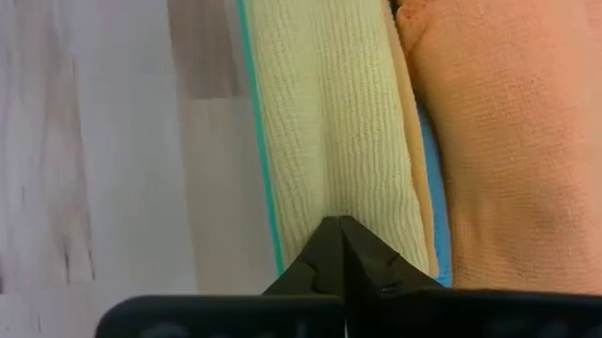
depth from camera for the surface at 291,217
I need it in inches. ~4 inches.
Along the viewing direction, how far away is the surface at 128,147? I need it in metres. ~0.15 metres.
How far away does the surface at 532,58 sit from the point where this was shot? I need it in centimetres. ~12 centimetres.
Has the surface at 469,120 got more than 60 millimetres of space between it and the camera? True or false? True.
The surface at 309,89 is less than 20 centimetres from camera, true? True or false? True.
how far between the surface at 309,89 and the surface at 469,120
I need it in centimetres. ~7 centimetres.
